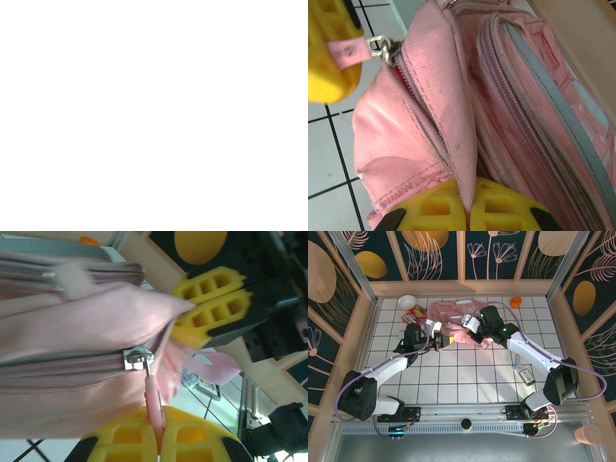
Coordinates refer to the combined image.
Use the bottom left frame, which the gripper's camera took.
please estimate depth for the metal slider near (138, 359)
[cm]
10.1 cm, roughly.
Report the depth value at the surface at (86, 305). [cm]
Maybe 8.8 cm.
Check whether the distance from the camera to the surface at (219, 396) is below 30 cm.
no
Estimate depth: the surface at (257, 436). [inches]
It's 17.3 in away.
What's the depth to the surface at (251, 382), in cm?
Roughly 71.4 cm.
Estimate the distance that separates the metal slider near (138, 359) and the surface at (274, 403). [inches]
Around 31.3 in, point to point.
